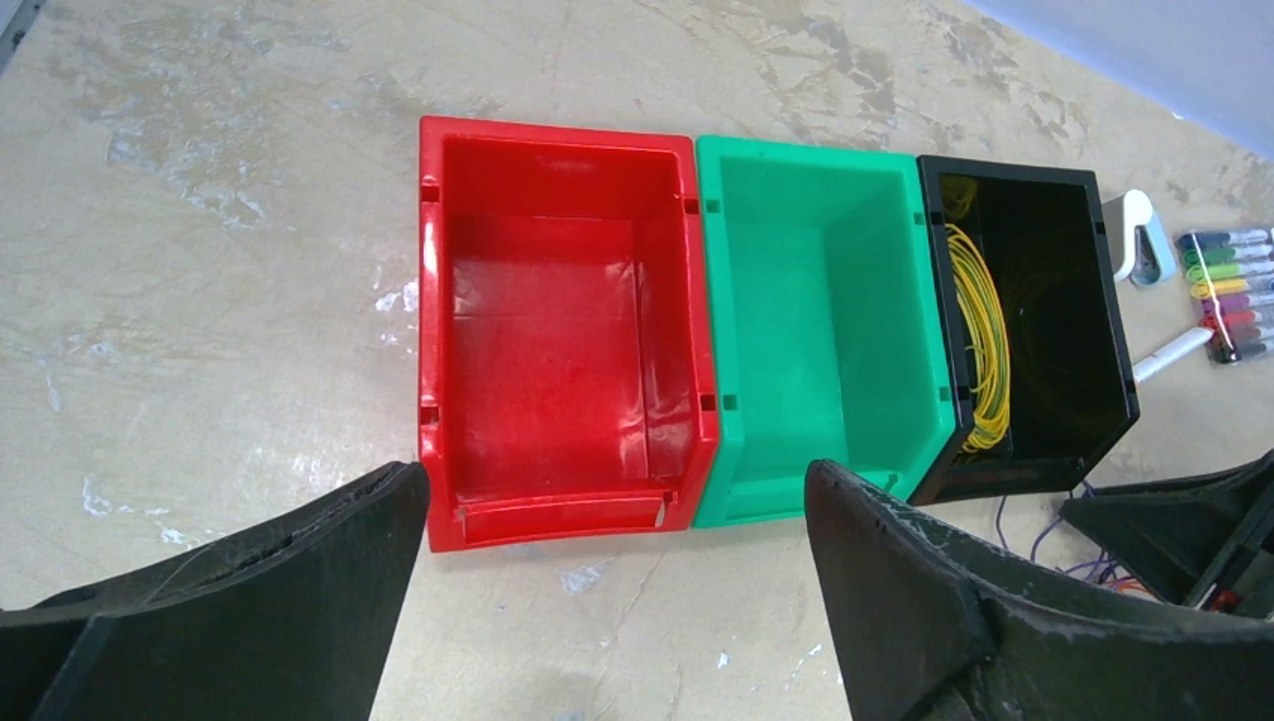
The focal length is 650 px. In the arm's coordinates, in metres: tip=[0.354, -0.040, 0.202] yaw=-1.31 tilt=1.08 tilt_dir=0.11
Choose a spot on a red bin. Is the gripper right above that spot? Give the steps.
Red bin: at (568, 383)
Where the gripper would land: (536, 495)
Offset right in the image ≈ 0.019 m
Offset up in the image ≈ 0.059 m
Image right, in the arm's axes = (cos(yaw), sin(yaw)) = (cos(-1.31), sin(-1.31)) = (0.258, -0.966)
Image up, in the arm's axes = (-sin(yaw), cos(yaw)) = (0.966, 0.258)
Move = offset right * image right + offset up * image up = 0.019 * (0.258, -0.966) + 0.059 * (0.966, 0.258) = (0.062, -0.003) m
Target = tip + move = (0.354, -0.040) + (0.062, -0.003) = (0.416, -0.043) m
Length of the move = sqrt(0.062^2 + (-0.003)^2) = 0.062 m
Lined up (within 0.02 m)? 0.062 >= 0.02, so no
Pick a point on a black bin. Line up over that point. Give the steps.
Black bin: at (1023, 209)
Where the gripper would land: (536, 495)
Offset right in the image ≈ 0.282 m
Offset up in the image ≈ 0.172 m
Image right, in the arm's axes = (cos(yaw), sin(yaw)) = (cos(-1.31), sin(-1.31)) = (0.258, -0.966)
Image up, in the arm's axes = (-sin(yaw), cos(yaw)) = (0.966, 0.258)
Move = offset right * image right + offset up * image up = 0.282 * (0.258, -0.966) + 0.172 * (0.966, 0.258) = (0.239, -0.228) m
Target = tip + move = (0.354, -0.040) + (0.239, -0.228) = (0.593, -0.268) m
Length of the move = sqrt(0.239^2 + (-0.228)^2) = 0.330 m
Lined up before moving (within 0.02 m)? 0.330 >= 0.02, so no
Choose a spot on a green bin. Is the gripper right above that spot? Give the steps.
Green bin: at (834, 382)
Where the gripper would land: (536, 495)
Offset right in the image ≈ 0.176 m
Offset up in the image ≈ 0.069 m
Image right, in the arm's axes = (cos(yaw), sin(yaw)) = (cos(-1.31), sin(-1.31)) = (0.258, -0.966)
Image up, in the arm's axes = (-sin(yaw), cos(yaw)) = (0.966, 0.258)
Move = offset right * image right + offset up * image up = 0.176 * (0.258, -0.966) + 0.069 * (0.966, 0.258) = (0.112, -0.152) m
Target = tip + move = (0.354, -0.040) + (0.112, -0.152) = (0.466, -0.192) m
Length of the move = sqrt(0.112^2 + (-0.152)^2) = 0.189 m
Lined up (within 0.02 m)? 0.189 >= 0.02, so no
